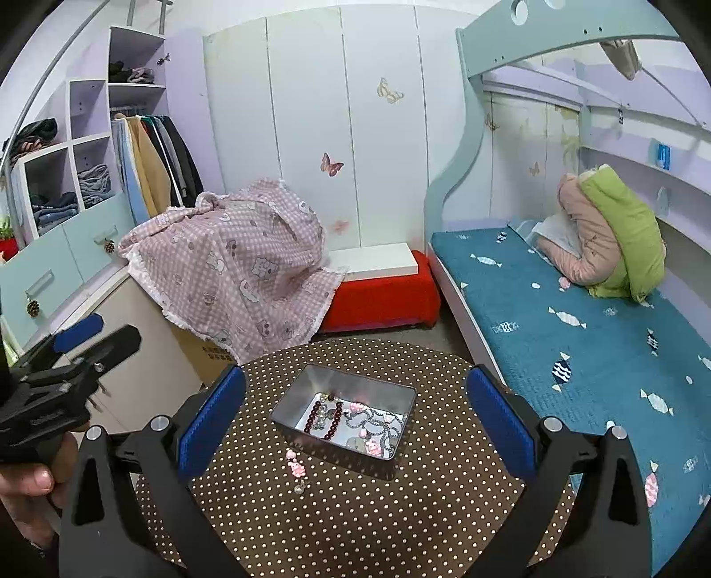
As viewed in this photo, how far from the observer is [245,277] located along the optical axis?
867mm

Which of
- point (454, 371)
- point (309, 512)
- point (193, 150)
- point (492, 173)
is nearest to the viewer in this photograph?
point (309, 512)

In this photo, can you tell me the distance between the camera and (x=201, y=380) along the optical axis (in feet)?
3.868

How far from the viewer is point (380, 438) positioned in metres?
0.301

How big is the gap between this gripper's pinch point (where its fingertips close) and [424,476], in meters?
0.223

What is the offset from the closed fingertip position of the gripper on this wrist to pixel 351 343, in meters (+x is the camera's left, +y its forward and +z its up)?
(0.007, 0.326, -0.053)

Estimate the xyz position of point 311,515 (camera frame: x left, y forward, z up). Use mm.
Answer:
(47, 220, -244)

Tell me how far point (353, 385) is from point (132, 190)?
116.4 cm

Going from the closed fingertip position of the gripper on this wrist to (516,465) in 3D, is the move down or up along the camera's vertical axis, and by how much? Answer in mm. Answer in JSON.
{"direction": "down", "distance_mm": 17}

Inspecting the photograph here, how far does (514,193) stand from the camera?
138.5 cm

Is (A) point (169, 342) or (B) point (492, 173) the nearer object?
(A) point (169, 342)

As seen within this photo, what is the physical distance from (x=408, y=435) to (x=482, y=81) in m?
1.601

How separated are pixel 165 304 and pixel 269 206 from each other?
59.1 centimetres

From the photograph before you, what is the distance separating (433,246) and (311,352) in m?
1.165

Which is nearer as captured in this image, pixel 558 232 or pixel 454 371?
pixel 454 371

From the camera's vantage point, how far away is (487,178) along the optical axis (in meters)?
1.349

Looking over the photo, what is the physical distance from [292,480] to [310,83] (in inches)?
60.55

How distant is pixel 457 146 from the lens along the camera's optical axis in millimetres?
1271

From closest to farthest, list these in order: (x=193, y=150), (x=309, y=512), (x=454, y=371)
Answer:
(x=309, y=512), (x=454, y=371), (x=193, y=150)

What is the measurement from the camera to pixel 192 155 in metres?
1.174

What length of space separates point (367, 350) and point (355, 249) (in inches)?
46.45

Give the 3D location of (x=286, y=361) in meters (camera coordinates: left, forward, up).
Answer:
(0.114, 0.436, -0.119)

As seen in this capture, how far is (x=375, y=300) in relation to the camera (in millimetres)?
1354

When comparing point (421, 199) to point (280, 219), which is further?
point (421, 199)

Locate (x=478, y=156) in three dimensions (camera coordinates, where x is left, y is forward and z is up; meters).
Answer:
(-0.685, 1.287, 0.740)

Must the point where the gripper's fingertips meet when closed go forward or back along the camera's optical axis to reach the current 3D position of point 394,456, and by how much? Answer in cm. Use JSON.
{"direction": "forward", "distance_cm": 9.7}

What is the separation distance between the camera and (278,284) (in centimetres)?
110.3
